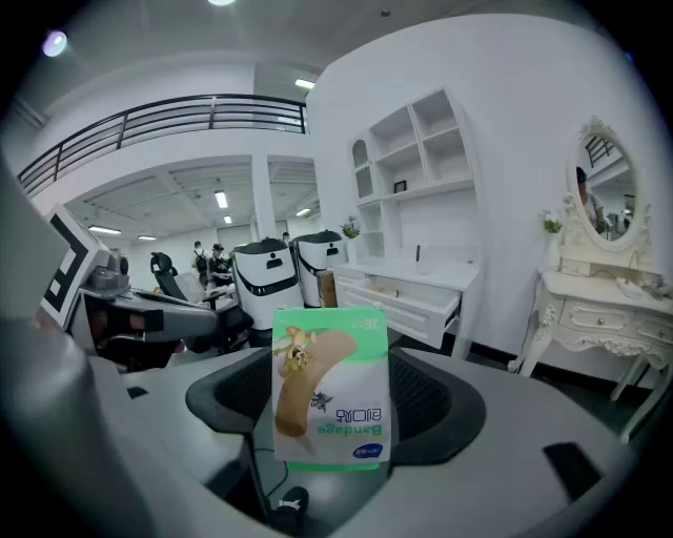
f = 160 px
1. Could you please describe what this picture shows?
A green and white bandage box is held upright in front of the camera in a white-walled room with white furniture, white and black machines, and several people in the background.
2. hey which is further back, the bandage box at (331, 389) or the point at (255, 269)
From the camera's viewpoint, the farther of the bandage box at (331, 389) and the point at (255, 269) is the point at (255, 269).
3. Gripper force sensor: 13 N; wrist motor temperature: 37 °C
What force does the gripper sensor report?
The gripper force sensor reports 13 N.
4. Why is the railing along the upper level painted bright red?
The railing is black, not red.
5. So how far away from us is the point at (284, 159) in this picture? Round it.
The distance from the camera to the point at (284, 159) comes out to 214 cm.
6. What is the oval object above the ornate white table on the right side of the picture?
It is a mirror in a decorative white frame.
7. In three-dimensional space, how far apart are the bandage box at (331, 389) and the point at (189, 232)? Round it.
Measured in 3D, the distance from the bandage box at (331, 389) to the point at (189, 232) is 638 cm.
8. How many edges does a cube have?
A cube has twelve edges.
